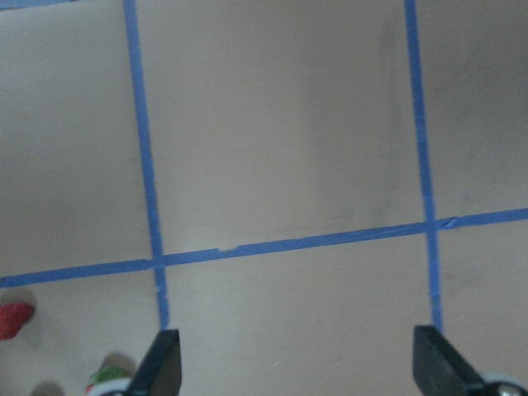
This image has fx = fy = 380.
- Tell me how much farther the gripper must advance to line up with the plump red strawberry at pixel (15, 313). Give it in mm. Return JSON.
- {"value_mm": 151}
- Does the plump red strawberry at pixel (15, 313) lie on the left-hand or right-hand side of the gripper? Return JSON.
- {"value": "left"}
